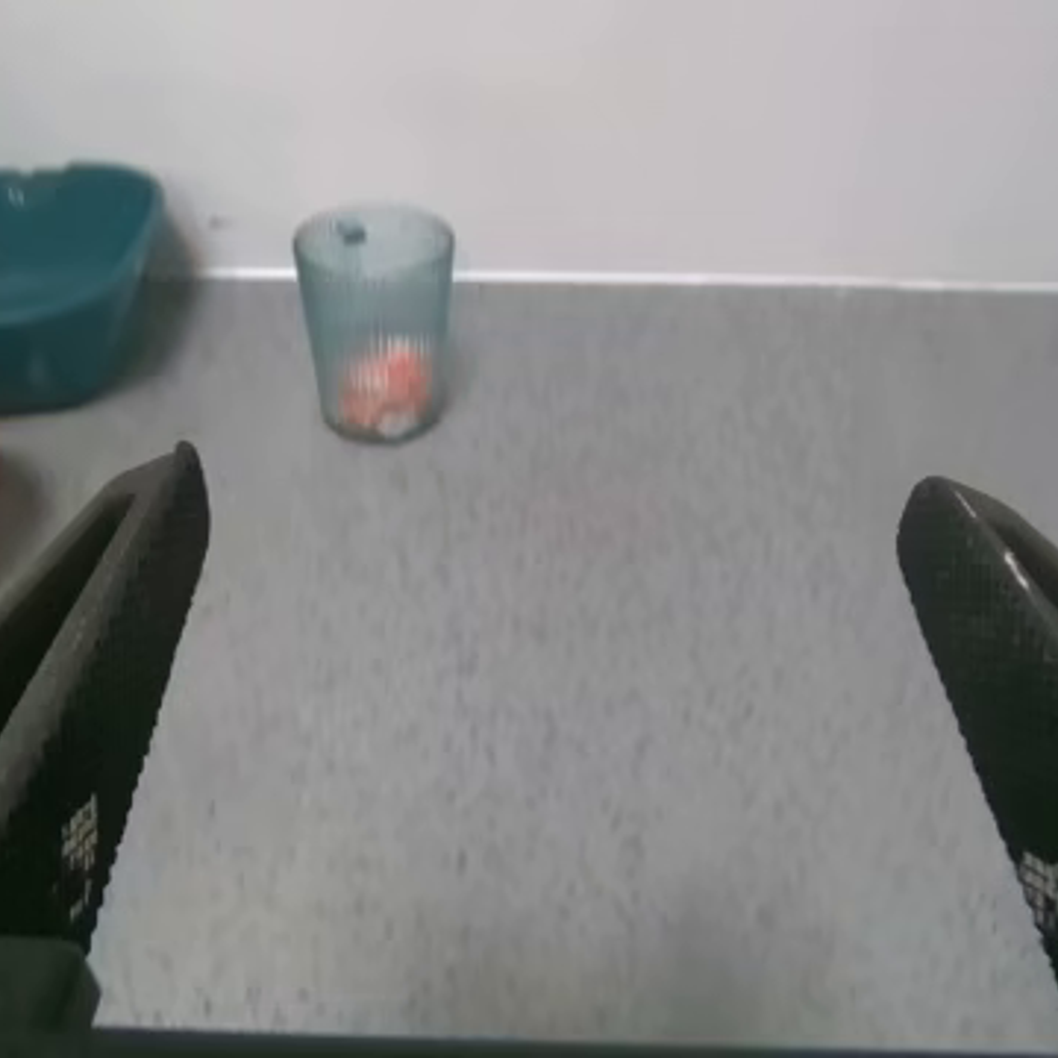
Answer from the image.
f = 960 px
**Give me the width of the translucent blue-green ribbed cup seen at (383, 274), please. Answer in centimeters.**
Around 7.2 cm, I'd say.

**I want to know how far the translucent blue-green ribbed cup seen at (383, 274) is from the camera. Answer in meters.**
The depth is 0.472 m.

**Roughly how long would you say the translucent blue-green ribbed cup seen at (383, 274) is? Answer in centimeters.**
It measures roughly 13.1 cm.

